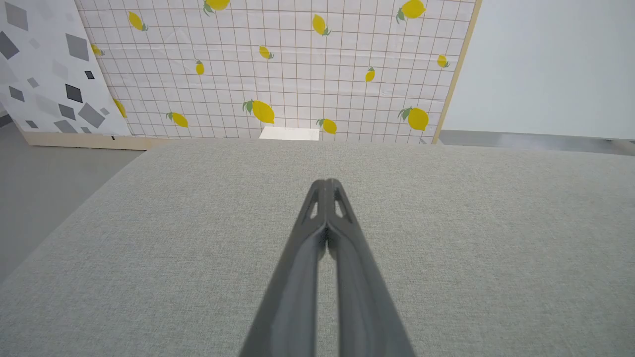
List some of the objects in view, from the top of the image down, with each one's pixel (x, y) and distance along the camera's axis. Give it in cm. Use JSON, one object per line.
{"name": "lemon print backdrop", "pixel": [379, 71], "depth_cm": 83.0}
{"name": "white board", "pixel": [268, 132], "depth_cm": 94.3}

